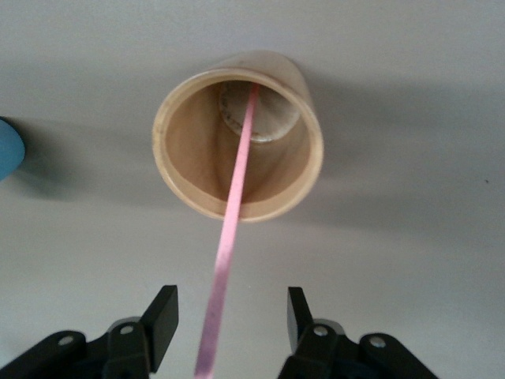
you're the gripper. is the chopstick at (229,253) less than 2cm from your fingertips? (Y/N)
N.

